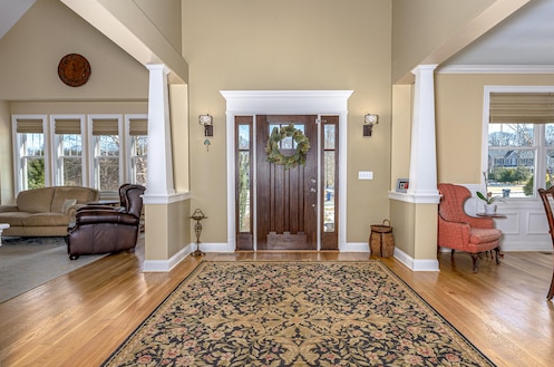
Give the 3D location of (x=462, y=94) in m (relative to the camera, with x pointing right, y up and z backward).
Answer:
(2.90, 1.39, -5.28)

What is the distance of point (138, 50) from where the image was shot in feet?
12.6

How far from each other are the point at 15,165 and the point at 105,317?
20.5 feet

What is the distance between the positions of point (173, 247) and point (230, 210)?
105 centimetres

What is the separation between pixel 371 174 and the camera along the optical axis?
531 centimetres

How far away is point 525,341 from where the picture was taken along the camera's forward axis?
249 cm

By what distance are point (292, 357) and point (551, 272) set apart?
3.81m

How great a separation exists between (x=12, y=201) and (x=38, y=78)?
2.67 m

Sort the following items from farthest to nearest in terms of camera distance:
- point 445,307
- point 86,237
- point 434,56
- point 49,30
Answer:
point 49,30 → point 86,237 → point 434,56 → point 445,307

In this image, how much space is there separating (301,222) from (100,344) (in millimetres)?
3328

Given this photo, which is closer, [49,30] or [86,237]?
[86,237]

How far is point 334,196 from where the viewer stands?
5348 millimetres

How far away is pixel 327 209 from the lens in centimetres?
537

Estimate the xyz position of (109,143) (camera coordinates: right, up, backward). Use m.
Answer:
(-3.59, 0.86, -7.51)

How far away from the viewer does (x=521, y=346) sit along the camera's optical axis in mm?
2427

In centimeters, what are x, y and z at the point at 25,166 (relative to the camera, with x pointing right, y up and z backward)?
(-542, 36, -758)

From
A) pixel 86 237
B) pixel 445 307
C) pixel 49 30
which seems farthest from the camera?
pixel 49 30

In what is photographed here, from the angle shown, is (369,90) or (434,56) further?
(369,90)

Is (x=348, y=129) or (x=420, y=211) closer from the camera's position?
(x=420, y=211)

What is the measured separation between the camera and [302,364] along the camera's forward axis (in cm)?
222

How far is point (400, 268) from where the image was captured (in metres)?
4.46

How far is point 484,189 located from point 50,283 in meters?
6.08

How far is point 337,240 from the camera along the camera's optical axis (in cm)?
535
